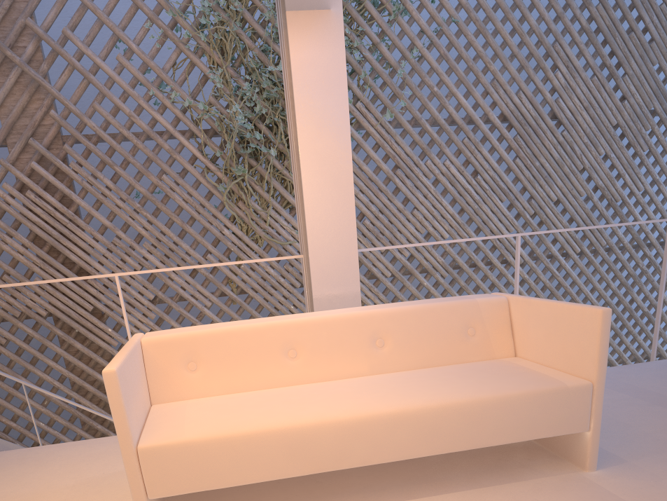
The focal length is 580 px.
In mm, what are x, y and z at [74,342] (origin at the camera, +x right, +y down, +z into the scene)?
(-1352, 452, 3050)

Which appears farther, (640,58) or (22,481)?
(640,58)

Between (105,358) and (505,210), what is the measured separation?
250 cm

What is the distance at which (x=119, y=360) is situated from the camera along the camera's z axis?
42.6 inches

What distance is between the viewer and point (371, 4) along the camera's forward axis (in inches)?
141

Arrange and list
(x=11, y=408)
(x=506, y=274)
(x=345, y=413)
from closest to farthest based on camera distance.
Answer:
(x=345, y=413)
(x=11, y=408)
(x=506, y=274)

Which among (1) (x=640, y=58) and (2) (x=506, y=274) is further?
(1) (x=640, y=58)

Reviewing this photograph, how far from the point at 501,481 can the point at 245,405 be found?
1.91 ft

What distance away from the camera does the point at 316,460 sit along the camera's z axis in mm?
1070

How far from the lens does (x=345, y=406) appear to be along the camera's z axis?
3.73ft

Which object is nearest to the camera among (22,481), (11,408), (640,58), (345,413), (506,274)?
(345,413)

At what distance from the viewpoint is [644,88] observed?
162 inches

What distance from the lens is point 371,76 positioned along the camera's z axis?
3635 millimetres

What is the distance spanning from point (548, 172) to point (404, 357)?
2.79 metres

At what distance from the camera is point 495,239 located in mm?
3813

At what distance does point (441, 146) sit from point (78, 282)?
2.11 m

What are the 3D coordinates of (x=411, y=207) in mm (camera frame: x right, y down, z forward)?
(611, -300, 5024)

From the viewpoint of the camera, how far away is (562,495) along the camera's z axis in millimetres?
1085

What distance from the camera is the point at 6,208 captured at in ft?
9.83

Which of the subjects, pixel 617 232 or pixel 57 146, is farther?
pixel 617 232

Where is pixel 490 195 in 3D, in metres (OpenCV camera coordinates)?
(0.93, -0.29, 3.80)

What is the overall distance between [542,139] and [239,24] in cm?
181

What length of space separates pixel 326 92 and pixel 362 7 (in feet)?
6.36
